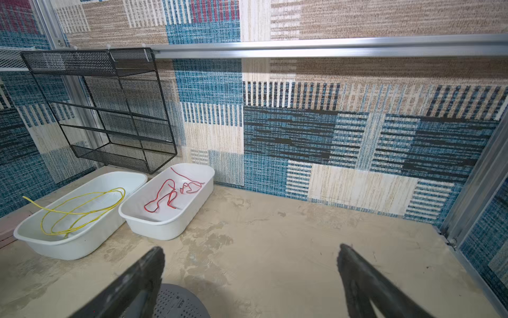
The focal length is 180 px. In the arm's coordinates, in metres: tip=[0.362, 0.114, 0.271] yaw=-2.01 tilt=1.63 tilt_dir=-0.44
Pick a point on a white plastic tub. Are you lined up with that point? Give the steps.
White plastic tub: pixel (163, 224)
Spot straight below the gripper: below the picture
Gap right in the picture ≈ -0.183 m
Gap up in the picture ≈ 0.232 m
Picture right, in the arm's axes = (cos(yaw), sin(yaw)) = (cos(-2.01), sin(-2.01)) = (-0.425, -0.905)
Picture up, in the arm's axes = (-sin(yaw), cos(yaw)) = (0.905, -0.425)
Move = gap right · picture right + gap up · picture up = -0.183 · (-0.425, -0.905) + 0.232 · (0.905, -0.425) = (0.288, 0.067) m
New position = tip + move = (0.362, 0.114) + (0.288, 0.067) = (0.650, 0.181) m
Distance to move = √(0.288² + 0.067²) = 0.296 m
Lined up (within 0.02 m)? 0.296 ≥ 0.02, so no
